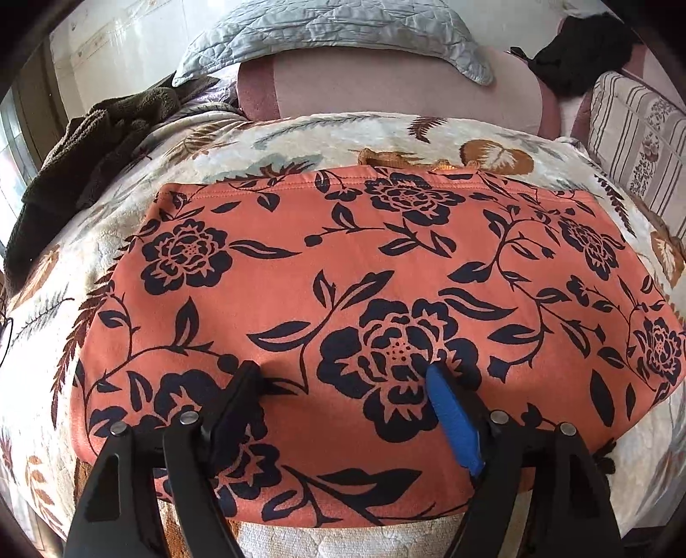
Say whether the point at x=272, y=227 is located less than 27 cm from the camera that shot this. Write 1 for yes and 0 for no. 1
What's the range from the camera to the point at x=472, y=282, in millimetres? About 141 mm
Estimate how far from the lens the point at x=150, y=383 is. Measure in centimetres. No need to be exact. About 10 cm
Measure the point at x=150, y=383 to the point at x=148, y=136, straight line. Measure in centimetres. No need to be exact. About 56 cm
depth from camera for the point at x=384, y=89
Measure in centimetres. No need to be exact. About 41 cm
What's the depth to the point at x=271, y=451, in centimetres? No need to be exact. About 9 cm
